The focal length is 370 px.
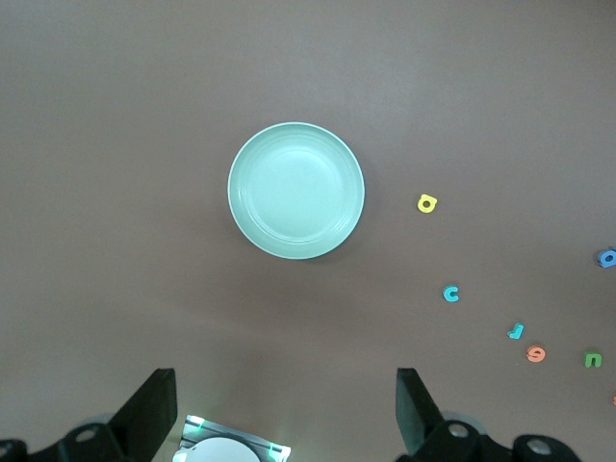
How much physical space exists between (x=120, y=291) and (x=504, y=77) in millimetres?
668

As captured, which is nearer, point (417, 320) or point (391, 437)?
point (417, 320)

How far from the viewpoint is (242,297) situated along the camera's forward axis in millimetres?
605

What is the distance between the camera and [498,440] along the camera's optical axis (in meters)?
0.635

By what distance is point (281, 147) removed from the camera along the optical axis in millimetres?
540

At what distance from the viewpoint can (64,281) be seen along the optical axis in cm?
61.9

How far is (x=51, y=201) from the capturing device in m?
0.589

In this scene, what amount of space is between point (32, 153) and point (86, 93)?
13.2 centimetres

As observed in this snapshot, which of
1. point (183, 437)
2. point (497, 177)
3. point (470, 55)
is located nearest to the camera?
point (470, 55)

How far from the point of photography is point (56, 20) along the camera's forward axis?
1.731ft

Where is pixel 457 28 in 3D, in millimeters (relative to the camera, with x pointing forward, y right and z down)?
(497, 197, -278)

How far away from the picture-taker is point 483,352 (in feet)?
1.966

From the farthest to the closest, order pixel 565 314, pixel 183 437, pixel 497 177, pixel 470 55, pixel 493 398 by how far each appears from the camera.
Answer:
pixel 183 437 > pixel 493 398 > pixel 565 314 > pixel 497 177 > pixel 470 55

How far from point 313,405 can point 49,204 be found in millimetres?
546

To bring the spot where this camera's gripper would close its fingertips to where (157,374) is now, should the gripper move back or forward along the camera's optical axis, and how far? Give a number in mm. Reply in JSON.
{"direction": "back", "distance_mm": 23}

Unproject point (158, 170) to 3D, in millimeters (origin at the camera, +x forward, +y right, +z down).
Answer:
(567, -233, -98)

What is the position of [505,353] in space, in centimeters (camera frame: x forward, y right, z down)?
(59.7, 31.4, 19.1)

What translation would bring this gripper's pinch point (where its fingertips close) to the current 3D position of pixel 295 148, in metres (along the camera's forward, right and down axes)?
(0.376, -0.011, -0.187)

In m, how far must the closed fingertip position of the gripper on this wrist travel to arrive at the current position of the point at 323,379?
0.500

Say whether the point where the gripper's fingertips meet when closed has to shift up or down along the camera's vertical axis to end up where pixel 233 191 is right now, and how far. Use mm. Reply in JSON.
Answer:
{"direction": "up", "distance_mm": 127}

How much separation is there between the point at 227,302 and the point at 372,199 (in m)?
0.284

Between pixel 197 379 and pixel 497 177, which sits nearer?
pixel 497 177

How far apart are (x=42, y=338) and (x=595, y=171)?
3.028ft

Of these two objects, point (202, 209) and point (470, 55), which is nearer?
point (470, 55)

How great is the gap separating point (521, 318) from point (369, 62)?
45.2cm

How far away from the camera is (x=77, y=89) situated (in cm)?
54.7

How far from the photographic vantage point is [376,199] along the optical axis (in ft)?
1.823
